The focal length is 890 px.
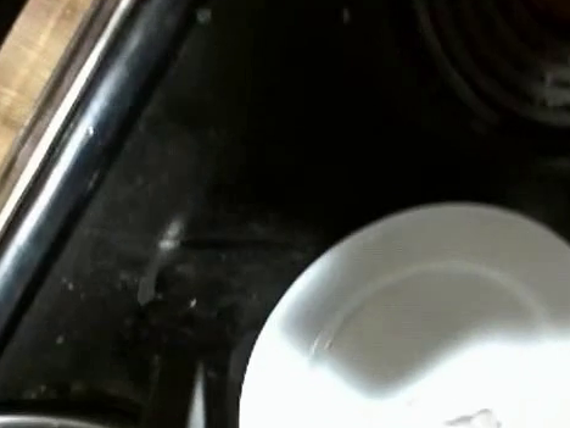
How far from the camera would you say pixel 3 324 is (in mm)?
432

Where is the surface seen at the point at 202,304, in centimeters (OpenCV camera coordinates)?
(-4.3, 4.7, 45.9)

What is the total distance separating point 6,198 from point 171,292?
9.3cm

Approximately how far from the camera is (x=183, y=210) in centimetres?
44.8

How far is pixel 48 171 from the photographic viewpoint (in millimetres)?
428

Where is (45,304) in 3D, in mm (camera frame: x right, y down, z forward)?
(-119, 45, 439)

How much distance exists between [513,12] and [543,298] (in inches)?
6.06

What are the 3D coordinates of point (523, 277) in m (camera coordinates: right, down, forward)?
(0.130, 0.035, 0.490)

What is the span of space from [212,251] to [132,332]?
58 mm

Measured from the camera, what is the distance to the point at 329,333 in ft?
1.526

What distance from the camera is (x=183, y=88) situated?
436 millimetres

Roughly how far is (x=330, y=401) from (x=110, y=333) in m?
0.123

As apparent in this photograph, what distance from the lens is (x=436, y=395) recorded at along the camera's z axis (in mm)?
494

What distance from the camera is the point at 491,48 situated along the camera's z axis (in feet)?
1.526

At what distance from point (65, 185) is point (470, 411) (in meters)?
0.256

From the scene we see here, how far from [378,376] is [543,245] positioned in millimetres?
114

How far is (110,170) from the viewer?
1.427 ft

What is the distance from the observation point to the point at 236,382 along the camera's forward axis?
471mm
